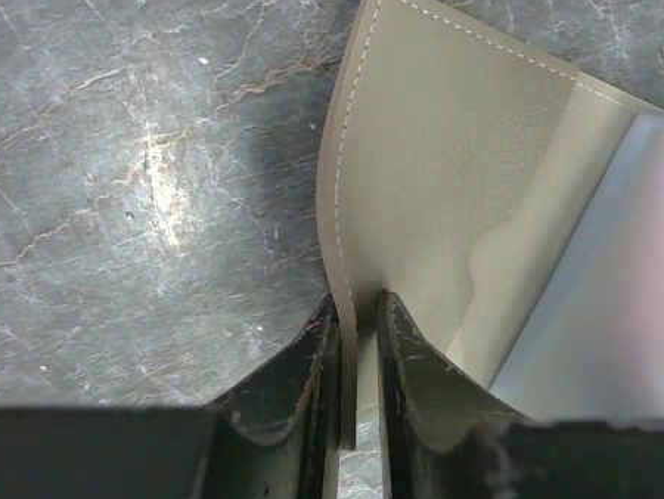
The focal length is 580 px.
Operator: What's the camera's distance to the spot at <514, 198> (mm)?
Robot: 149 mm.
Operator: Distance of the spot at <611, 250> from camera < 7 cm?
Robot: Nope.
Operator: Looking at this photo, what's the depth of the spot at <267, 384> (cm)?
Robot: 8.9 cm.
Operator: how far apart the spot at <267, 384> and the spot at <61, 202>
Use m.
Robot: 0.084 m.
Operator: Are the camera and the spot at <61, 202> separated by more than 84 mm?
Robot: Yep.
